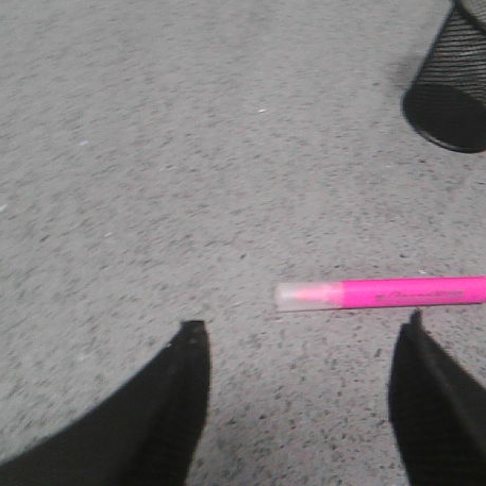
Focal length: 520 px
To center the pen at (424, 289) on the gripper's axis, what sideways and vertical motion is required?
Shift 6.9cm right and 7.3cm down.
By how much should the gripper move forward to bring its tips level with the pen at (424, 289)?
Around 16.2cm forward.
